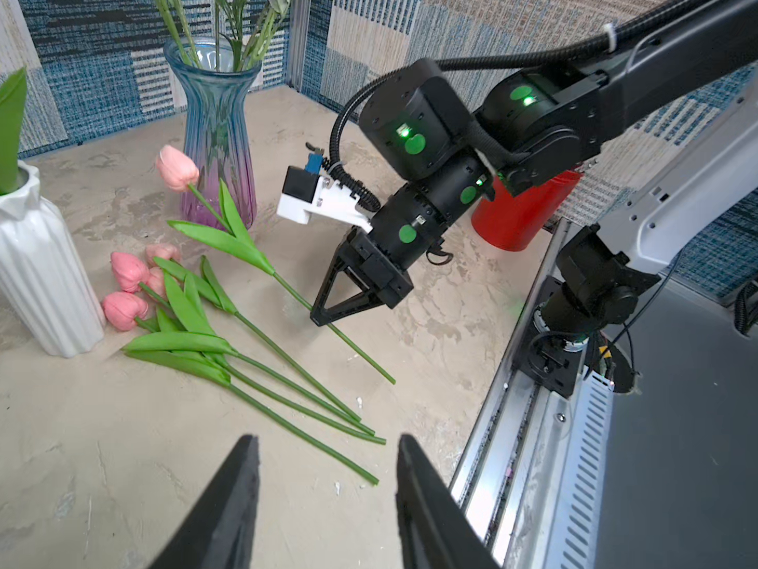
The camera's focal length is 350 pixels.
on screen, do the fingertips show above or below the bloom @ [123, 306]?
below
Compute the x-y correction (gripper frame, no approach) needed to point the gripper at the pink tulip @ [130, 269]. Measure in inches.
8.3 left / 3.6 down
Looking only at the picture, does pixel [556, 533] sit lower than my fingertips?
yes
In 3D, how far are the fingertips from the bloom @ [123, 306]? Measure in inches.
13.5
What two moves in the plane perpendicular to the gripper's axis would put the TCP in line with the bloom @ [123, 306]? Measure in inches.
8.4 left / 4.7 down
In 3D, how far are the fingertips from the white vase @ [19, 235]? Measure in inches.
11.1
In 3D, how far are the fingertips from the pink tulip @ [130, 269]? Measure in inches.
13.7
